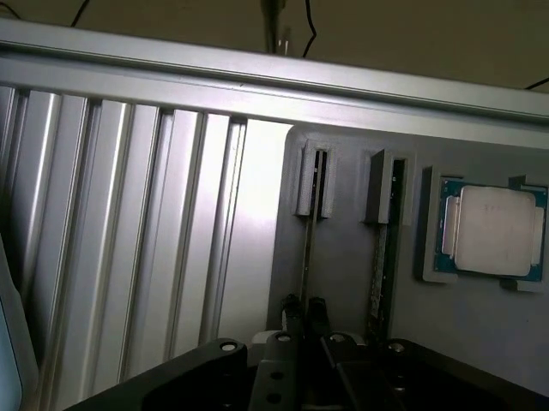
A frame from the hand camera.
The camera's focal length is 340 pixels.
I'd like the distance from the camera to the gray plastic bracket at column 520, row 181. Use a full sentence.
Looking through the camera, the gray plastic bracket at column 520, row 181 is about 16.7 cm away.

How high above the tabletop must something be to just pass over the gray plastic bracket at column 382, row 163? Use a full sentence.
The top of the gray plastic bracket at column 382, row 163 is 3.1 cm above the tabletop.

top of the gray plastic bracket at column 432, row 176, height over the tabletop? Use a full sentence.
Measured up from the tabletop, the highest point of the gray plastic bracket at column 432, row 176 is at 2.0 cm.

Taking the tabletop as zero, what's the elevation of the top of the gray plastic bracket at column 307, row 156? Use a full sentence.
Measured up from the tabletop, the highest point of the gray plastic bracket at column 307, row 156 is at 3.0 cm.

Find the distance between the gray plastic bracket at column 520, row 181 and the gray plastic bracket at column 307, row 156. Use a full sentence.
As the crow flies, the gray plastic bracket at column 520, row 181 to the gray plastic bracket at column 307, row 156 is 10.9 cm.

